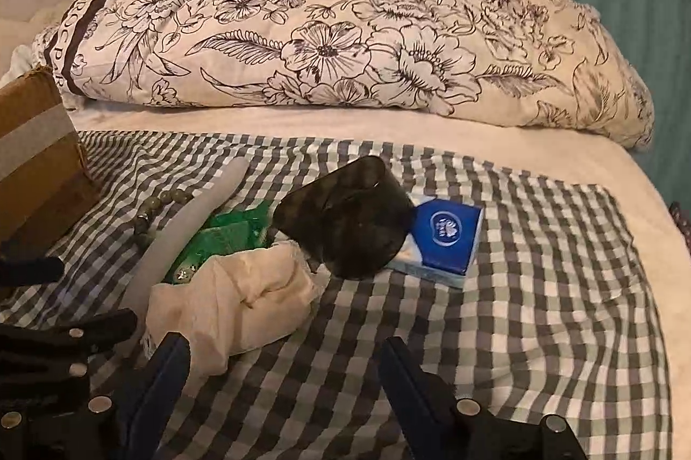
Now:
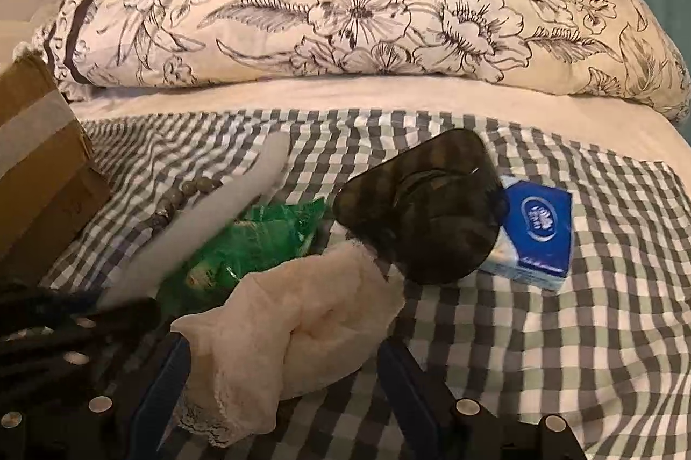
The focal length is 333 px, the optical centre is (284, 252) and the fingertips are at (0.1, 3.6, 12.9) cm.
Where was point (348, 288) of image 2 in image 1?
[283, 275]
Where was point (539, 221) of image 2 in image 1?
[444, 230]
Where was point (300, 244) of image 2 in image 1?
[256, 239]
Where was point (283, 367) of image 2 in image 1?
[232, 330]
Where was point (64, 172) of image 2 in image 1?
[61, 175]
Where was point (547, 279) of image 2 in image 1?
[448, 277]
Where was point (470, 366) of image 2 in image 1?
[375, 342]
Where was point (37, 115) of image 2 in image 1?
[44, 124]
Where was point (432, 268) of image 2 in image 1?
[353, 266]
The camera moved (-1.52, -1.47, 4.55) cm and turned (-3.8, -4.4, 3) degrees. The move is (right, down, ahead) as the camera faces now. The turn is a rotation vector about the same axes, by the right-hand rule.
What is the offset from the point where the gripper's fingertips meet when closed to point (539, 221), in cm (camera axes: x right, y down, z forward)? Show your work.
Same point in image 1: (444, 230)
Lens distortion: too large to triangulate
Depth ≈ 12.3 cm
Right of the camera ≈ 12.1 cm
Down from the camera ≈ -1.5 cm
From the fingertips = (right, down, depth) − fingertips = (12.1, -1.5, 12.3) − (0.1, 3.6, 12.9) = (12.0, -5.1, -0.6) cm
Between the fingers? no
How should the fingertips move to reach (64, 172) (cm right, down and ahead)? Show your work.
Same point in image 1: (61, 175)
Lens distortion: too large to triangulate
Depth ≈ 21.1 cm
Right of the camera ≈ -17.0 cm
Down from the camera ≈ -6.2 cm
From the fingertips = (right, down, depth) − fingertips = (-17.0, -6.2, 21.1) − (0.1, 3.6, 12.9) = (-17.1, -9.8, 8.2) cm
Between the fingers? no
